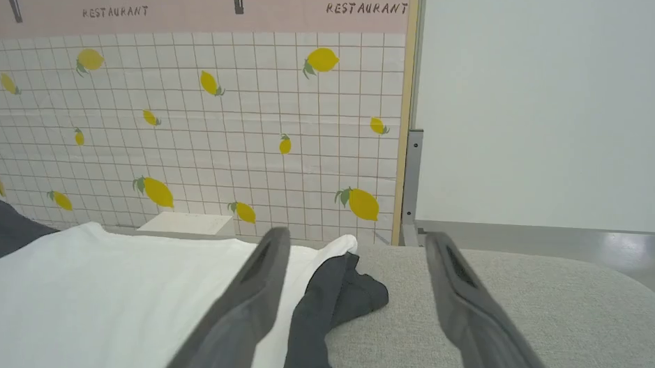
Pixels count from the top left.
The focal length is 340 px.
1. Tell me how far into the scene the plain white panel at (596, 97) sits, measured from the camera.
about 90.5 centimeters
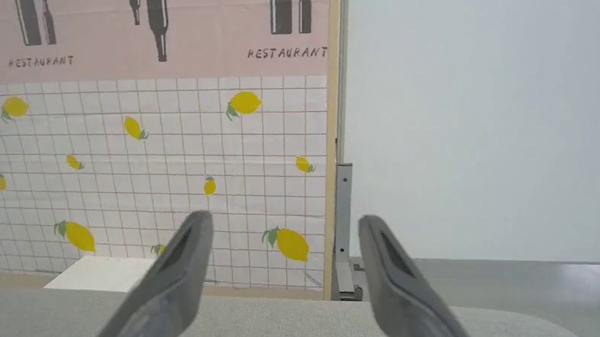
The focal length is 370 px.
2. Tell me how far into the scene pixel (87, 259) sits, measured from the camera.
about 99.9 centimeters
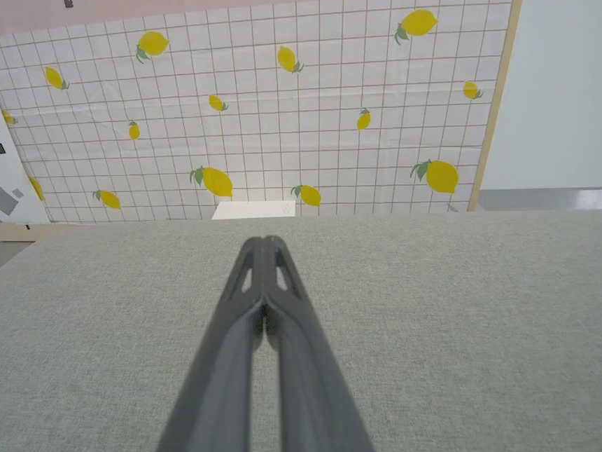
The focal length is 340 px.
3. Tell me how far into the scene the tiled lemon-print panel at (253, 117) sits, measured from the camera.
about 87.6 centimeters
